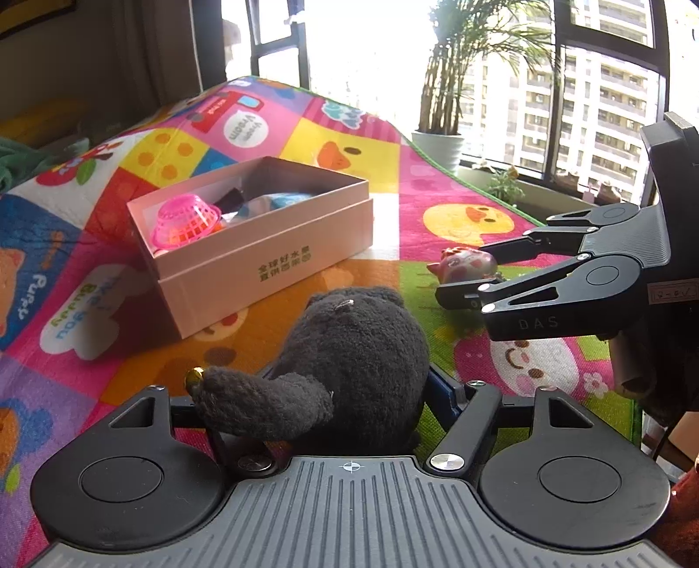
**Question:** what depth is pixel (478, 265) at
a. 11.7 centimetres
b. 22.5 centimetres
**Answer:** b.

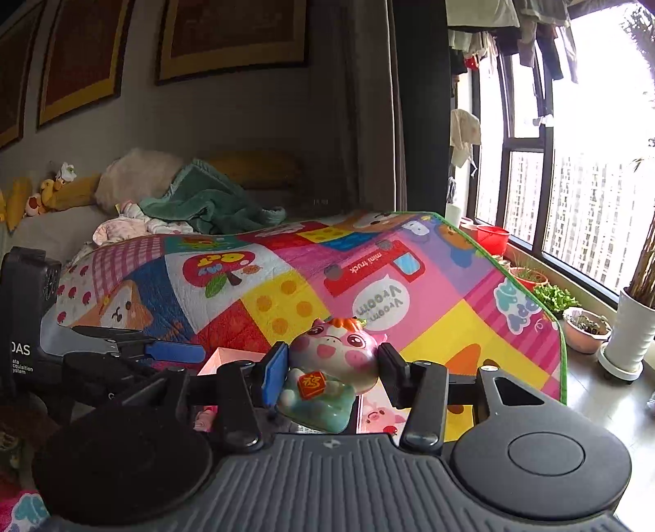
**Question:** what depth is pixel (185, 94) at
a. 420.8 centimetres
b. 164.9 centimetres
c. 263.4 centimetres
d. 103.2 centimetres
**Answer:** d.

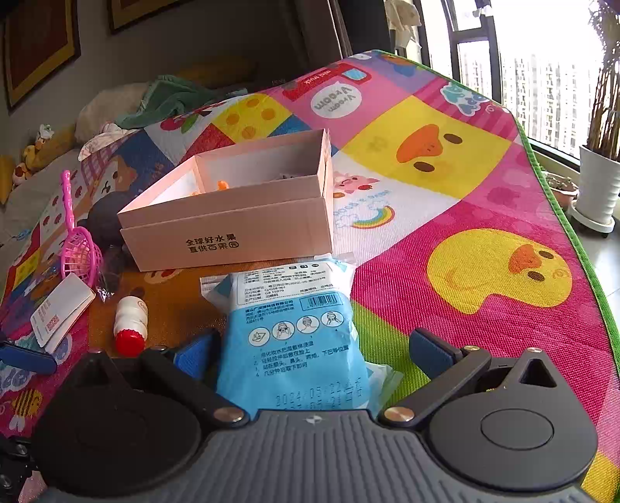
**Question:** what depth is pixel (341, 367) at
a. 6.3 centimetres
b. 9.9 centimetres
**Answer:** b.

